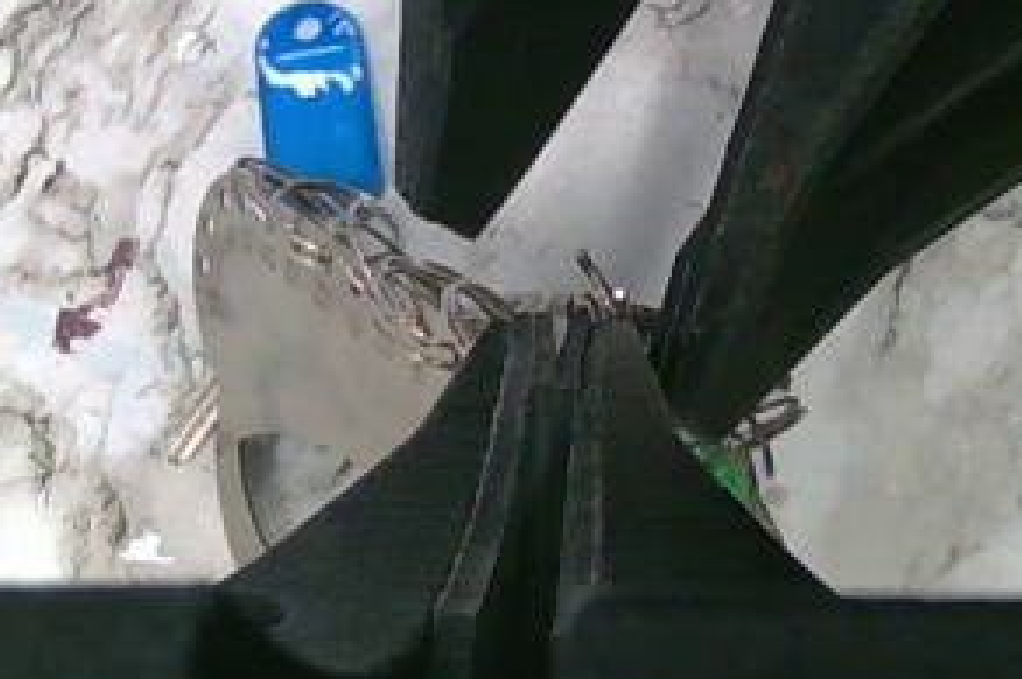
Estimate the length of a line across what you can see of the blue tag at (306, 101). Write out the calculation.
Real span ≈ 2.2 cm
Edges: (263, 108), (370, 93)
Span in pixels = √((370 - 263)² + (108 - 93)²) = 108 px
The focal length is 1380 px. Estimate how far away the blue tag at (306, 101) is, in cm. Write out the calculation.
Depth = focal length × real span / span in pixels = 1380 × 2.2 / 108 = 28.1 cm
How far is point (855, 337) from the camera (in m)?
0.263
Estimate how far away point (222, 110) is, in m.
0.281
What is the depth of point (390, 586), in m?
0.079
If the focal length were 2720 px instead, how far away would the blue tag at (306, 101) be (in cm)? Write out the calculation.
Depth = focal length × real span / span in pixels = 2720 × 2.2 / 108 = 55.4 cm
